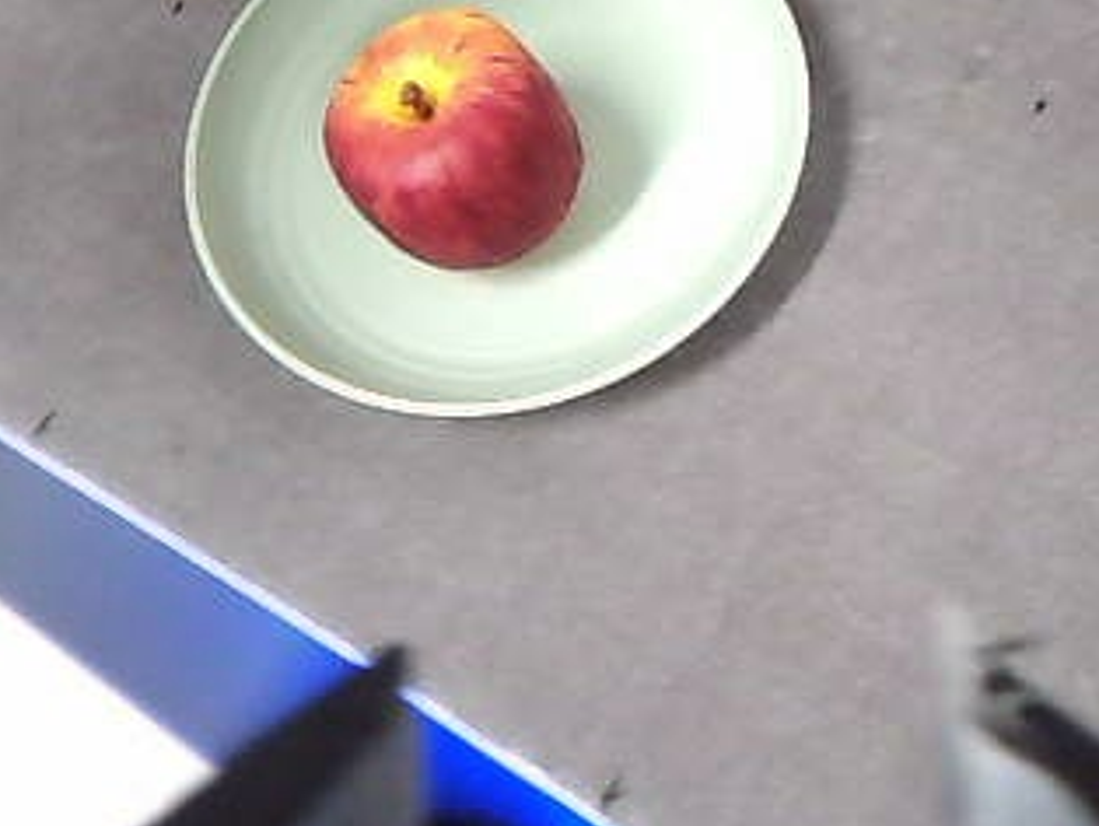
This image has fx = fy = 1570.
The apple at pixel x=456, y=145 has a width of 75mm.
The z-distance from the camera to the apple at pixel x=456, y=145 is 442mm.
